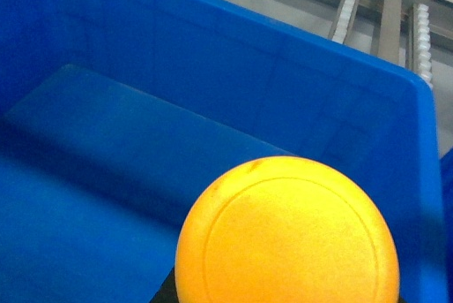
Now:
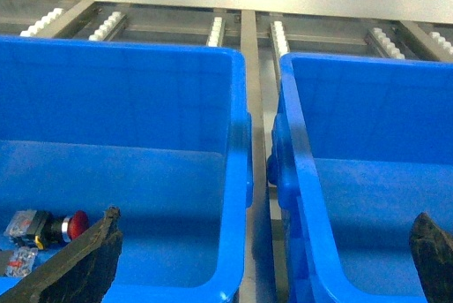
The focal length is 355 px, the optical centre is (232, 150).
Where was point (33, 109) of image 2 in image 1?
[154, 61]
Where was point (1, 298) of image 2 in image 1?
on the gripper
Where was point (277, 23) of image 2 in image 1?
[422, 7]
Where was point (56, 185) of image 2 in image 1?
[158, 154]
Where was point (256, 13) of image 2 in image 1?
out of view
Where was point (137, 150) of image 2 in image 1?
[248, 138]
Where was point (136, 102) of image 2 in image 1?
[271, 92]
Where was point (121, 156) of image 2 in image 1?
[230, 140]
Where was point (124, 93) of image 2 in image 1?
[263, 79]
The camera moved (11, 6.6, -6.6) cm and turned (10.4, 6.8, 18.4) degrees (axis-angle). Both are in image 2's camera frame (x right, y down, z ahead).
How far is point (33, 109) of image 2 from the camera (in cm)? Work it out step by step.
Match in image 1: (154, 61)
Lens distortion: small
Corrected for the turn = (154, 61) rotated by (-10.4, -6.8, -18.4) degrees = (97, 160)
Disparity in x = 97 - 33 = 64 px
Pixels from centre = 97 - 232 = -135 px
Depth = (focal length × move right - pixels from centre × move ahead) / disparity = (355 × 11 - (-135) × (-6.6)) / 64 = (3905 - 891) / 64 = 3014 / 64 = 47.1 cm
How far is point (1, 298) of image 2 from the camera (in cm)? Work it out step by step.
Match in image 1: it moves with the camera, so can't triangulate
Depth by eye ≈ 6.8 cm
